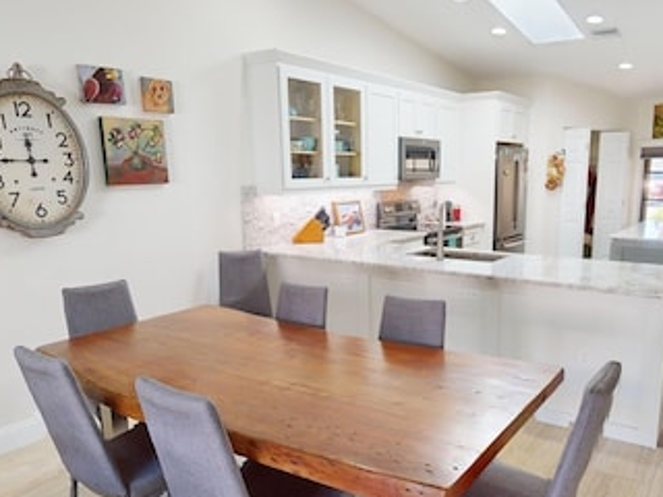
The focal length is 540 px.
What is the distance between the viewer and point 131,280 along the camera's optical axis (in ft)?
11.3

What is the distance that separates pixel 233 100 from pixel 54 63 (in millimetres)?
1105

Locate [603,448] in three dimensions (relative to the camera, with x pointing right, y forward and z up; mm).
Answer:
(1428, 2581, -1046)

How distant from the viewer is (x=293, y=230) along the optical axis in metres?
4.36

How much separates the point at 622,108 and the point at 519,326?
20.0ft

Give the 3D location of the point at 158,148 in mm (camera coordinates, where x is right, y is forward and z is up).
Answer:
(-1008, 3488, 590)

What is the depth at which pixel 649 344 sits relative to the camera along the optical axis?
252 cm

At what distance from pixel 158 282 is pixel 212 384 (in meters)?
1.85

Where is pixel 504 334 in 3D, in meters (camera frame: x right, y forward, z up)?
(1.03, 3.03, -0.51)

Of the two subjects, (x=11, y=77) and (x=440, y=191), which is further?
(x=440, y=191)

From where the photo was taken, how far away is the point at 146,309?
3.57m

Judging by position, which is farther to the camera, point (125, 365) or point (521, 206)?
point (521, 206)

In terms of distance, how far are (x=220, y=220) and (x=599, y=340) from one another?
2.57 meters

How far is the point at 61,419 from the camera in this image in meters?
1.79

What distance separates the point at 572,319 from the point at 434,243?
233 cm

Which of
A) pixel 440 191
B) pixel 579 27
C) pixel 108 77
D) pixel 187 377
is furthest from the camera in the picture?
pixel 440 191

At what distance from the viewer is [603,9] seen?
13.4 ft

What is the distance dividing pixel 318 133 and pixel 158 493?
2832mm

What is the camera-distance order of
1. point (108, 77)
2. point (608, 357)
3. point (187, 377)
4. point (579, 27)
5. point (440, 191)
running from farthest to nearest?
point (440, 191) > point (579, 27) > point (108, 77) > point (608, 357) > point (187, 377)

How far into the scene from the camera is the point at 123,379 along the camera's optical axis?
6.48 ft

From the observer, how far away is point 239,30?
12.9 ft

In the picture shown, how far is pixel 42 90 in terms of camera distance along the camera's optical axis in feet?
9.83
